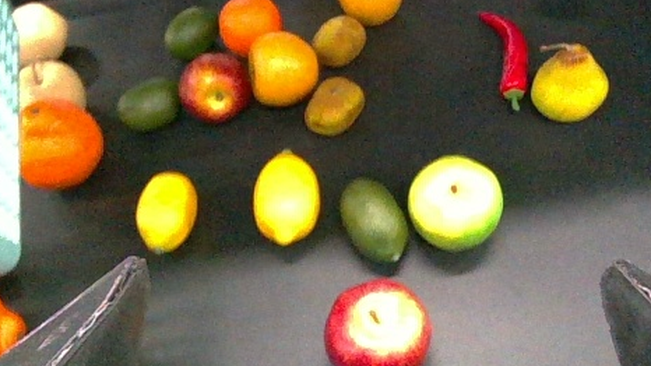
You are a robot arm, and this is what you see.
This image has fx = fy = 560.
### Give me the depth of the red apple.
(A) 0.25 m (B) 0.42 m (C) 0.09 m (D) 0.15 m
B

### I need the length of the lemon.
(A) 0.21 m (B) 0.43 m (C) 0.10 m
C

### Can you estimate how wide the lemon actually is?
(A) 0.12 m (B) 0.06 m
B

